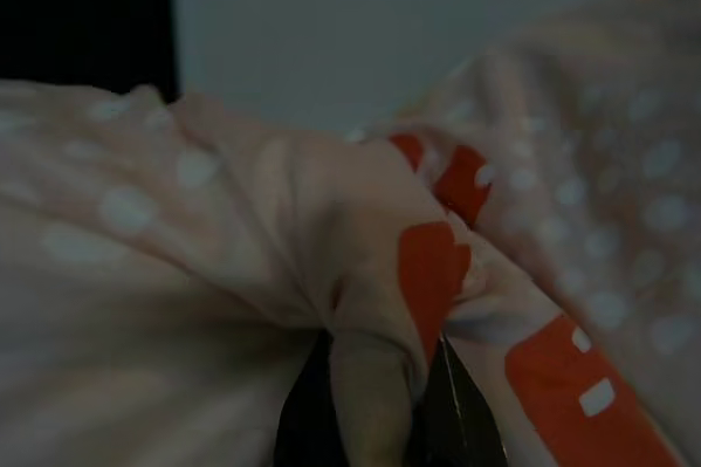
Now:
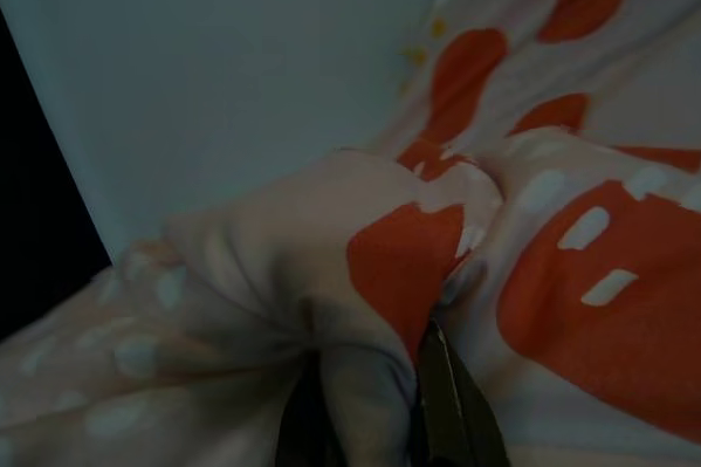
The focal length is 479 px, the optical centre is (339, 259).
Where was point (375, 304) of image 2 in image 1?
moved
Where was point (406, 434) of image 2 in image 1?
on the gripper
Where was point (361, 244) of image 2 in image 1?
moved
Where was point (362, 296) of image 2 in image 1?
moved
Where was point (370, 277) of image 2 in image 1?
moved
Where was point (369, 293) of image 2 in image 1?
moved
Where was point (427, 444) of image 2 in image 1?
on the gripper
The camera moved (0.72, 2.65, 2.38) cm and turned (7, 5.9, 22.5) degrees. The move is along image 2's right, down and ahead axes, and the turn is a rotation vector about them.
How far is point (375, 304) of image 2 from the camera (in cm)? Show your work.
Match in image 1: it moved, so can't triangulate
Depth by eye ≈ 7.8 cm
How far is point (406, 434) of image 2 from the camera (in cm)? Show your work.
Match in image 1: it moves with the camera, so can't triangulate
Depth by eye ≈ 7.3 cm
